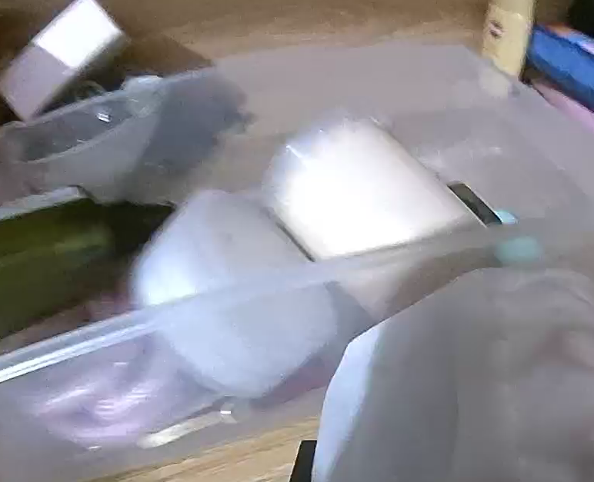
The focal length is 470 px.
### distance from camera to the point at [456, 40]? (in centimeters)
37.5 centimeters.

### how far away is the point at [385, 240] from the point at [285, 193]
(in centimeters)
3.9 centimeters.

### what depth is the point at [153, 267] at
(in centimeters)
14.3 centimeters.

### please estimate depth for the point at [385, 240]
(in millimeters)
157 millimeters.

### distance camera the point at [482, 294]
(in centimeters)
8.7 centimeters.

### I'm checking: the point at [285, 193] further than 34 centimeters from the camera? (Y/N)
N.

